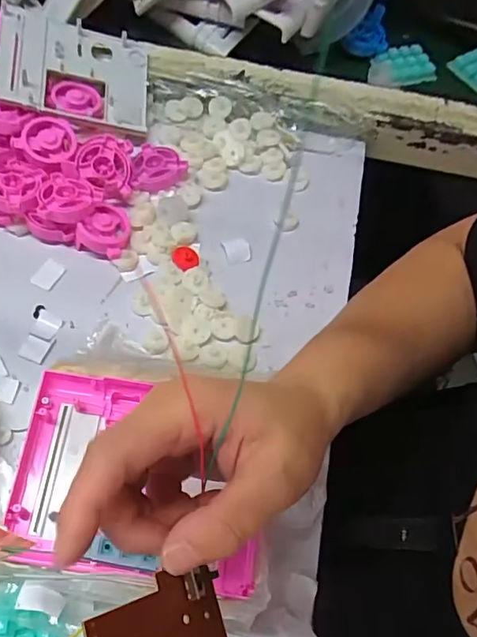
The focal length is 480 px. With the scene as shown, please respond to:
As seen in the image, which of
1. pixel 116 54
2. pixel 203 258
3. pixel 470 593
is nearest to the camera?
pixel 470 593

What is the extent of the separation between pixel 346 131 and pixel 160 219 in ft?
0.72

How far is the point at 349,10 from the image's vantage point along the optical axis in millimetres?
571

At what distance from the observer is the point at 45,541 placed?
0.909ft

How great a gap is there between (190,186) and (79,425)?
10.27 inches

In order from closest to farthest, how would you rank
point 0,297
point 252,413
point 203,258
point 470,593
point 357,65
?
point 252,413 < point 470,593 < point 0,297 < point 203,258 < point 357,65

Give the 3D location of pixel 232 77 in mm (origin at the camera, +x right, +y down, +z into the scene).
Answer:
(-12, -236, 557)

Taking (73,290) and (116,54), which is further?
(116,54)

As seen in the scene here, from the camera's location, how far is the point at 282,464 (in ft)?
0.61

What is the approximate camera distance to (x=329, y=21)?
0.57 meters

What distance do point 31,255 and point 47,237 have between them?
21 millimetres

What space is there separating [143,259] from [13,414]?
0.583 ft

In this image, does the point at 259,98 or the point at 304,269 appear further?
the point at 259,98

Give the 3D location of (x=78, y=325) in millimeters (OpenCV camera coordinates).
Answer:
(-136, 7, 398)

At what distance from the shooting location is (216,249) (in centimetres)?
46.0

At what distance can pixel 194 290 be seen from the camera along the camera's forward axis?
0.43 metres

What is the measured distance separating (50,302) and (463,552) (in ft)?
1.14

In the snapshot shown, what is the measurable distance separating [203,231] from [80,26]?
25.0 centimetres

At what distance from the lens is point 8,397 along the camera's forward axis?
355 millimetres

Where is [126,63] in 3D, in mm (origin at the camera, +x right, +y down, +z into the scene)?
(-119, -250, 540)

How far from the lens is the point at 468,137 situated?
56.7 centimetres

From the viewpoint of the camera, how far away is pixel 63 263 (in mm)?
435
